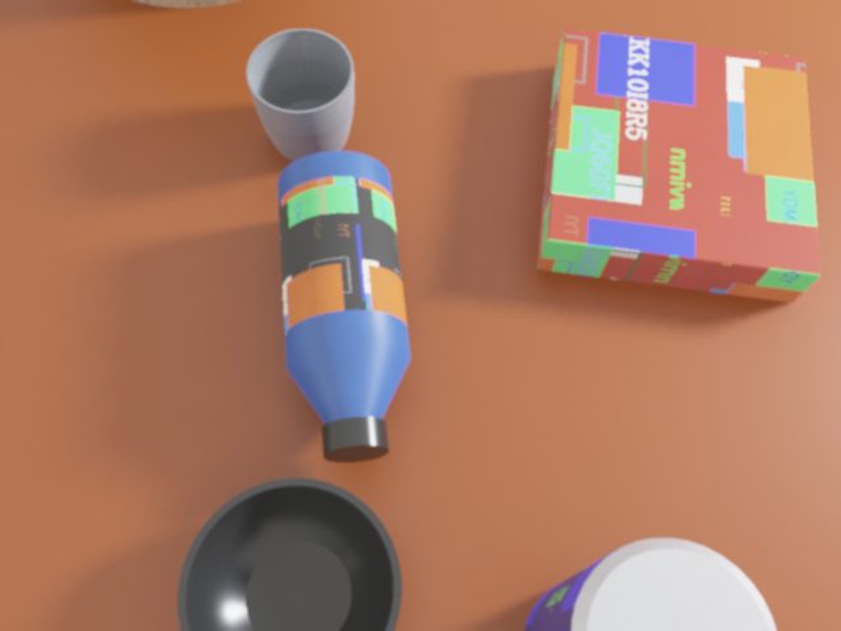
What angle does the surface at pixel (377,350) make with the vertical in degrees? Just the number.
48
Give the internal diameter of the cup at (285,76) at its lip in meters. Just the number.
0.053
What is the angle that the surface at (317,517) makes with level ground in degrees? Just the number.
45
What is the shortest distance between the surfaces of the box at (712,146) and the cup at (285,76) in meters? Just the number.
0.111
